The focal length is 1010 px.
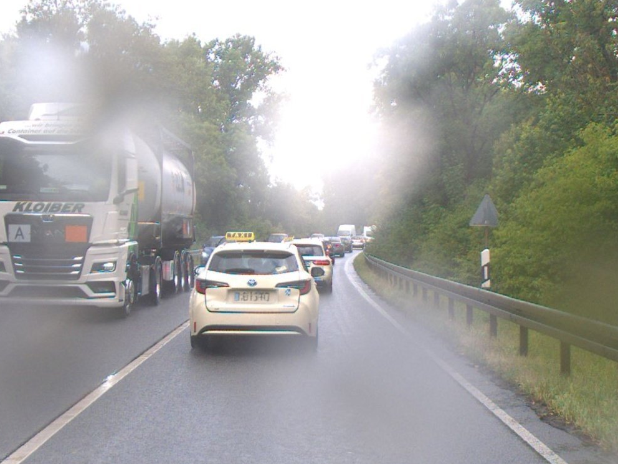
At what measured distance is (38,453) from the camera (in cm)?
714

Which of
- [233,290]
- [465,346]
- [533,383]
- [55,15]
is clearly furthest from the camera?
[55,15]

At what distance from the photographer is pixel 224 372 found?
11810 mm

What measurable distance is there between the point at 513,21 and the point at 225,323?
26430 millimetres

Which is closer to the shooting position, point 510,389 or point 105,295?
point 510,389

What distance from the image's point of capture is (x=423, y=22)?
143ft

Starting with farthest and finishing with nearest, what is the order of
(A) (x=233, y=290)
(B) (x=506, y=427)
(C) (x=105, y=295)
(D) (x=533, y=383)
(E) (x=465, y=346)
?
(C) (x=105, y=295)
(E) (x=465, y=346)
(A) (x=233, y=290)
(D) (x=533, y=383)
(B) (x=506, y=427)

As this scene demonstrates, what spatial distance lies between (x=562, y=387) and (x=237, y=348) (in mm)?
5511

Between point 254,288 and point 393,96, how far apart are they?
108 feet

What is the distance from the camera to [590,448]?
7.61m

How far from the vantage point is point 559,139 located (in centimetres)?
2533

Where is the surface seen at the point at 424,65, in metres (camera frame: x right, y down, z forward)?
(4.84, -6.65, 42.39)

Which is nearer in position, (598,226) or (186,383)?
(186,383)

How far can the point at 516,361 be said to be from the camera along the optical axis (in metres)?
12.1

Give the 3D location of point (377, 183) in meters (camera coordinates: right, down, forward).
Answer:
(5.28, -3.63, 78.14)

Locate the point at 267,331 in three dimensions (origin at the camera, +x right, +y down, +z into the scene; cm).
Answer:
(-53, 120, 1277)

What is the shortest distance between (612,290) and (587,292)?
1.42 feet

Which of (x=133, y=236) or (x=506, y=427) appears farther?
(x=133, y=236)

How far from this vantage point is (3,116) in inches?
1422

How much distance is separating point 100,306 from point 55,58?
2846 centimetres

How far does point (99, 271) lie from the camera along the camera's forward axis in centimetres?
1858

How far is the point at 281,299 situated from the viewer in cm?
1277

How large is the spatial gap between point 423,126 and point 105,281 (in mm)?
25448
